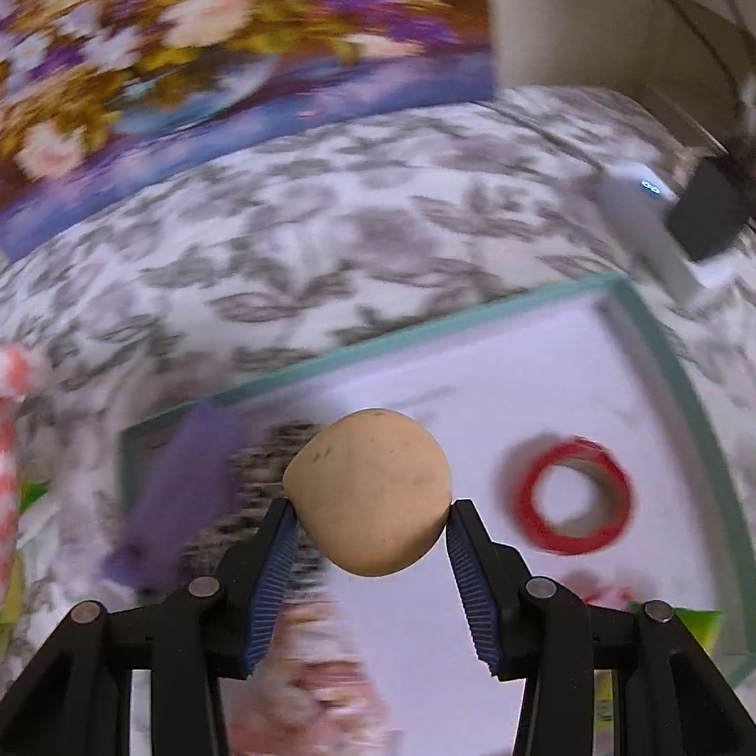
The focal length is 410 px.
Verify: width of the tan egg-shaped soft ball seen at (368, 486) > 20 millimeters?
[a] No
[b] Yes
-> b
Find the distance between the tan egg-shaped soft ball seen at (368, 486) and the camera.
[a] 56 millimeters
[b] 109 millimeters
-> b
